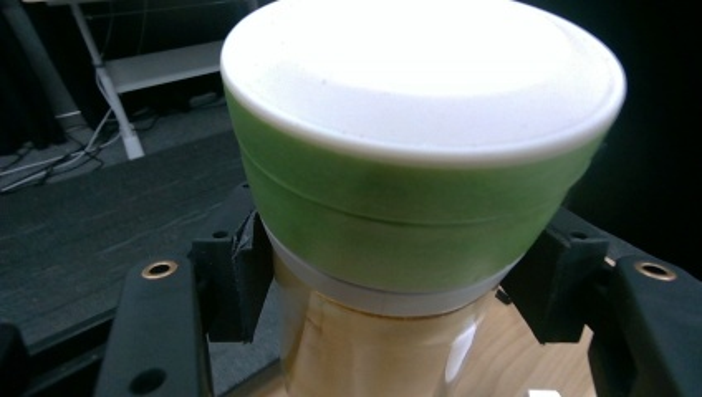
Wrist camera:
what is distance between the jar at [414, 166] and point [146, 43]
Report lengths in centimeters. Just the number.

208.2

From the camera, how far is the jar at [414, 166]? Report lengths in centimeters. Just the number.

5.0

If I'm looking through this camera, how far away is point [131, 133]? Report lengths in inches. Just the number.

66.1

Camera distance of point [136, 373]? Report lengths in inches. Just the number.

2.0

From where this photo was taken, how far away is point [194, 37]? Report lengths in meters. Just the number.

1.834

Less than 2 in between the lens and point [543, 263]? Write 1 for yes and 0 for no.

0

